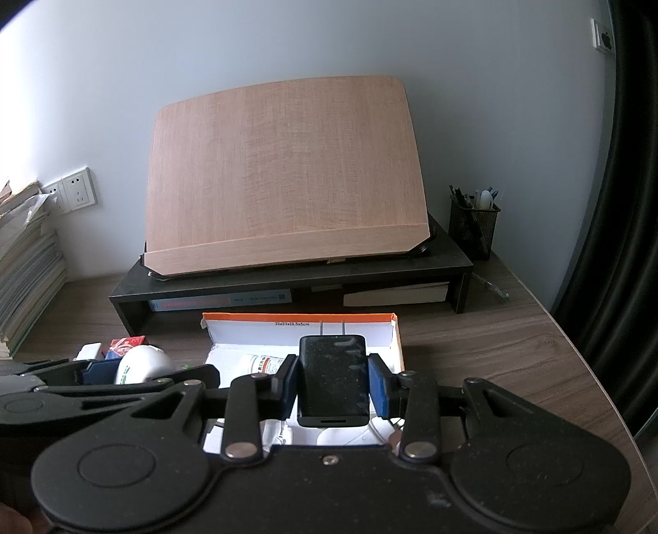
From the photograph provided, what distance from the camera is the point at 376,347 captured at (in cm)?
34.1

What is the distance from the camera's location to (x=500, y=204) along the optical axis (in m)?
0.525

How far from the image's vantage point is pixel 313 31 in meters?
0.351

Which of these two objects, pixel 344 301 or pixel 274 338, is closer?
pixel 274 338

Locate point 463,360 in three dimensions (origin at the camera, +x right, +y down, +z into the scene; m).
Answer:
(0.151, 0.082, 0.319)

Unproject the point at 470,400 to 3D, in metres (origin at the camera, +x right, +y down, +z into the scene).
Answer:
(0.039, 0.032, 0.076)

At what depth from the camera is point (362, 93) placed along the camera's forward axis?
369mm

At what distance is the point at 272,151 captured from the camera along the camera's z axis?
36.9cm

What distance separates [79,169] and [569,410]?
869 mm

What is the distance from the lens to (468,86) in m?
0.401

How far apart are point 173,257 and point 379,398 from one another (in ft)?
1.123

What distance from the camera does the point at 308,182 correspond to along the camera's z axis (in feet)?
1.214

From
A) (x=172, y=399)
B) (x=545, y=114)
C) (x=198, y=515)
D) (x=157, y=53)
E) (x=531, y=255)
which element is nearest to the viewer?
(x=198, y=515)

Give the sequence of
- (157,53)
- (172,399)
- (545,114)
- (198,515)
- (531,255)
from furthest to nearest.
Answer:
(531,255)
(545,114)
(157,53)
(172,399)
(198,515)

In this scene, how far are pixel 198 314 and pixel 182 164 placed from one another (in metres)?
0.218

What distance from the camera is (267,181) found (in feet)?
1.212

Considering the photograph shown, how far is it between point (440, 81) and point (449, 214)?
0.248 meters

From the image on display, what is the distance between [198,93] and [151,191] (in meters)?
0.184

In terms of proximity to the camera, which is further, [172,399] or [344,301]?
[344,301]

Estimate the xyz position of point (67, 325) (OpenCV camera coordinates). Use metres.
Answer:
(-0.489, 0.071, 0.412)

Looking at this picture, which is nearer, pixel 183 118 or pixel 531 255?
pixel 183 118

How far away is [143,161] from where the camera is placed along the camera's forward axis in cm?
44.3

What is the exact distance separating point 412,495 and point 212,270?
0.354m
